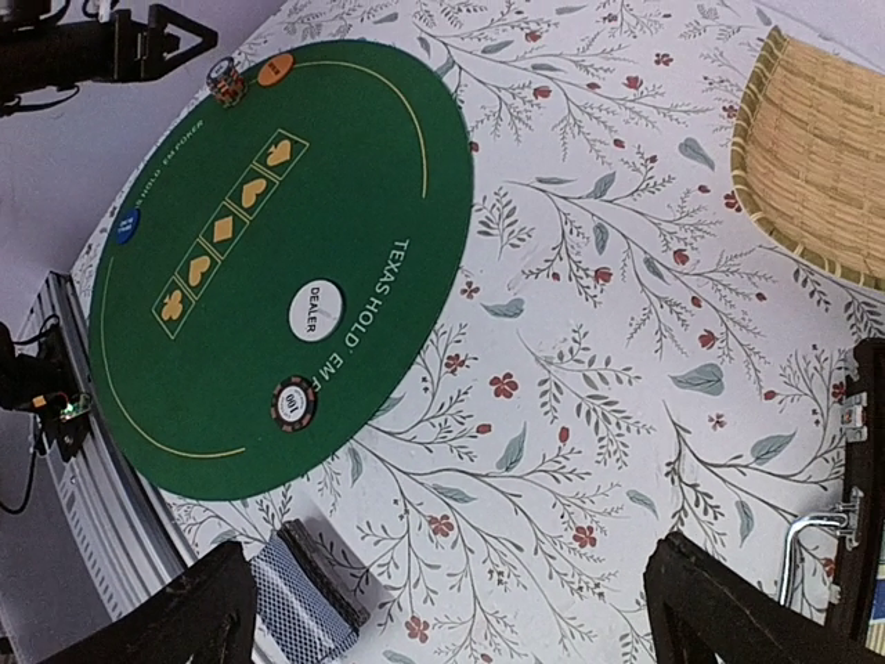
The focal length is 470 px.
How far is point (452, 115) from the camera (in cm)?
35.8
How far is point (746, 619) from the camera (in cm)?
5.6
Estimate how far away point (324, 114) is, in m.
0.41
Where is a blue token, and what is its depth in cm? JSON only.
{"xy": [127, 227], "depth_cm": 47.5}
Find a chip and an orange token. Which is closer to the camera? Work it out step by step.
Chip: pixel (293, 404), depth ≈ 33.0 cm
Orange token: pixel (278, 68), depth ≈ 45.6 cm
Comparison: 33.0 < 45.6
Closer: chip
